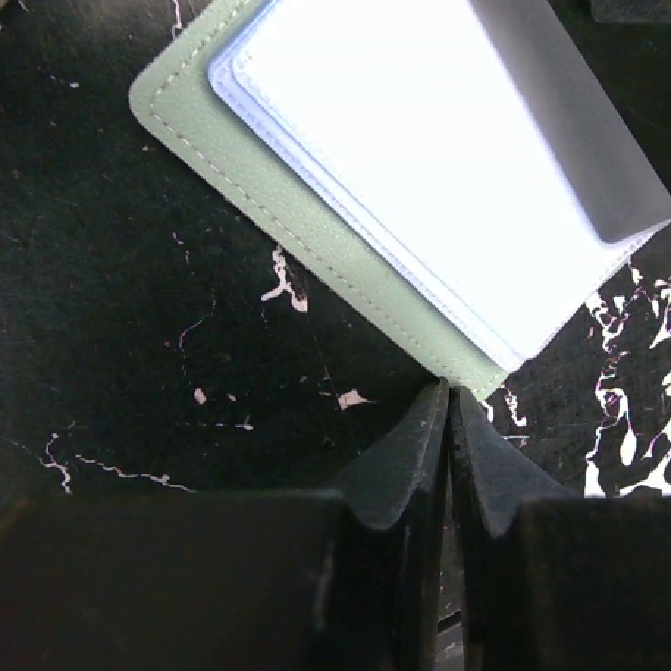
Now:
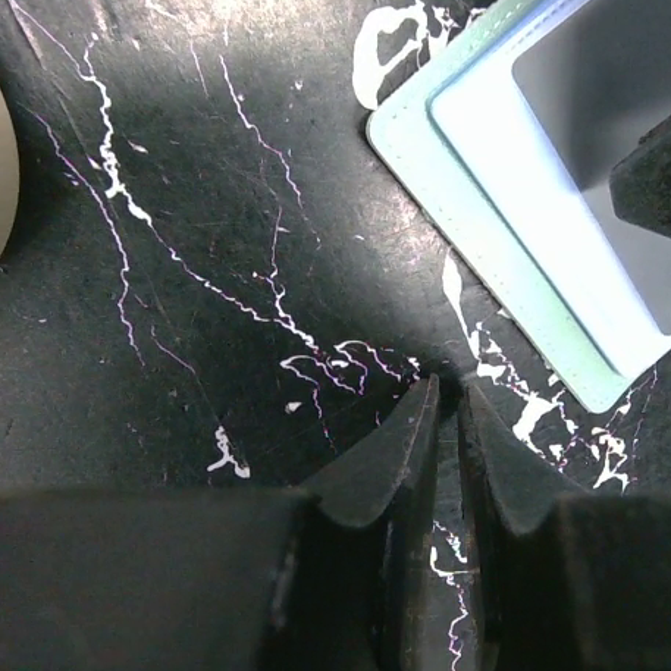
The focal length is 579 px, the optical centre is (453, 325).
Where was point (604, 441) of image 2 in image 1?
[664, 295]
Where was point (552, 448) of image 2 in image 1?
[616, 300]
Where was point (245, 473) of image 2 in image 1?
[302, 306]
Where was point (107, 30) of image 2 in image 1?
out of view
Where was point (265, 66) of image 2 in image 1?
out of view
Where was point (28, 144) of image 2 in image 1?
out of view
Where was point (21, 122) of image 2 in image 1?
out of view
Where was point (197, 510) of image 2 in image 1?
on the gripper
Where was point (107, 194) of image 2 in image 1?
out of view
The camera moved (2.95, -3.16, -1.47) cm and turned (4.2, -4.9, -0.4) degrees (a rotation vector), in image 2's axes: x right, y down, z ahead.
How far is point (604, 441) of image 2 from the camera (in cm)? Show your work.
Match in image 1: (664, 295)
Lens distortion: small
Corrected for the turn = (664, 295) rotated by (-4.2, 4.9, 0.4) degrees = (722, 339)
Shift in x = 722 - 604 = 118 px
Pixels from centre = 722 - 453 = 269 px
Depth = (focal length * move right - pixels from centre * move ahead) / shift = (579 * 2.95 - 269 * (-1.47)) / 118 = (1708.05 - (-395.43)) / 118 = 2103.48 / 118 = 17.8 cm
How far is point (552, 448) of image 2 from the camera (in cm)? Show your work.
Match in image 1: (616, 300)
Lens distortion: small
Corrected for the turn = (616, 300) rotated by (-4.2, 4.9, 0.4) degrees = (671, 344)
Shift in x = 671 - 552 = 119 px
Pixels from centre = 671 - 453 = 218 px
Depth = (focal length * move right - pixels from centre * move ahead) / shift = (579 * 2.95 - 218 * (-1.47)) / 119 = (1708.05 - (-320.46)) / 119 = 2028.51 / 119 = 17.0 cm
